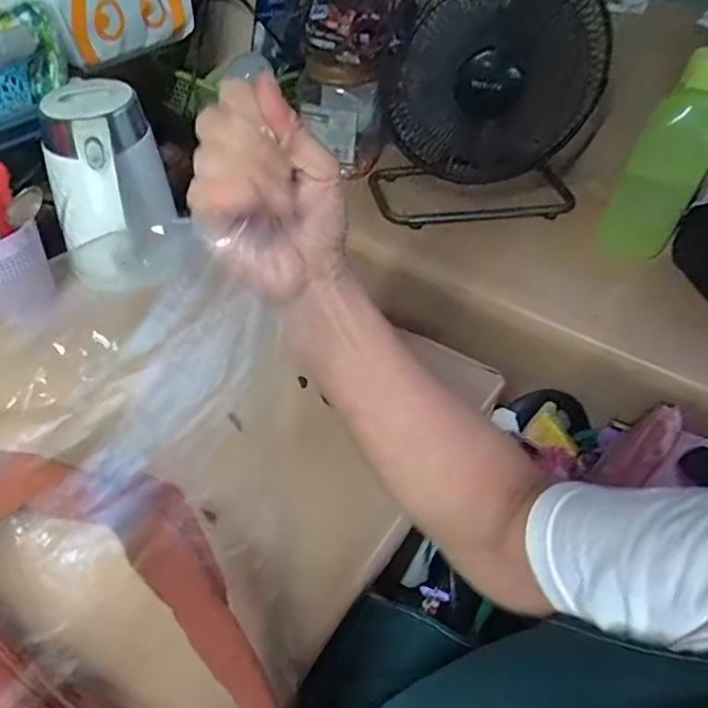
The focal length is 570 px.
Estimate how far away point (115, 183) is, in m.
0.609
